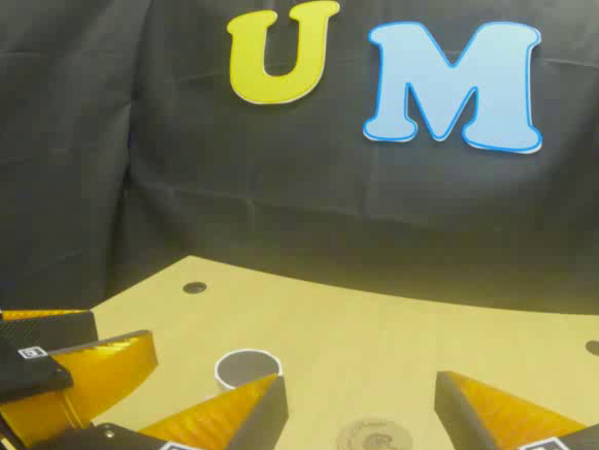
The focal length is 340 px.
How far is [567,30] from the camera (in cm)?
38.5

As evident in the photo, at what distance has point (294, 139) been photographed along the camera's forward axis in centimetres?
78.1

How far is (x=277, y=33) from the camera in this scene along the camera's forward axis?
0.754m

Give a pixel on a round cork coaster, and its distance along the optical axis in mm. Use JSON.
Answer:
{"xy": [372, 445], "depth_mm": 286}

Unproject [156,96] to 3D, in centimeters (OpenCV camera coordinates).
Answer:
(-50.6, -48.3, 97.6)

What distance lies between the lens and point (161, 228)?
3.455 ft

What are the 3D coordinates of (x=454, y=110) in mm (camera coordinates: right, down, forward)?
(293, -259, 565)

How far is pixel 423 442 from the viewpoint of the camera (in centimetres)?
28.2

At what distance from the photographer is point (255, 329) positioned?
21.42 inches

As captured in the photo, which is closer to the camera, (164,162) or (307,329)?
(307,329)

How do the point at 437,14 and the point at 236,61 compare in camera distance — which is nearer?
the point at 437,14

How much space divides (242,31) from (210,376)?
941mm

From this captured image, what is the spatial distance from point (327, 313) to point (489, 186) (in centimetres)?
41.8

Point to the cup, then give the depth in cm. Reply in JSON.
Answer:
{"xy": [248, 366], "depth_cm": 34.6}

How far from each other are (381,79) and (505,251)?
49.3 cm

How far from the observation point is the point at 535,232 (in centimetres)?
52.9

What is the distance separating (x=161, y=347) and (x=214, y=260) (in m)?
0.510

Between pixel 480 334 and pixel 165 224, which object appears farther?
pixel 165 224

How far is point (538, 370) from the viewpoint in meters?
0.367
